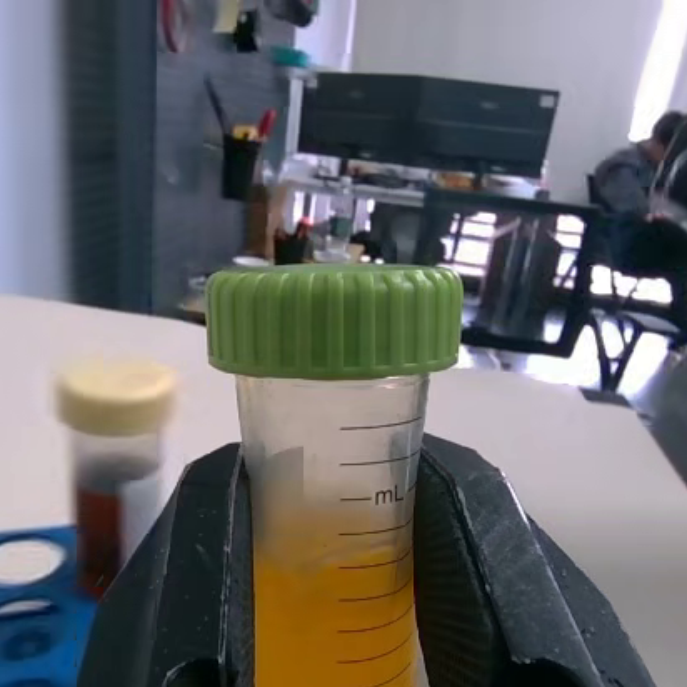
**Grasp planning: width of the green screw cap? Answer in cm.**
1.3 cm

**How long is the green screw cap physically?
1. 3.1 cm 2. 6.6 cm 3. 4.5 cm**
1

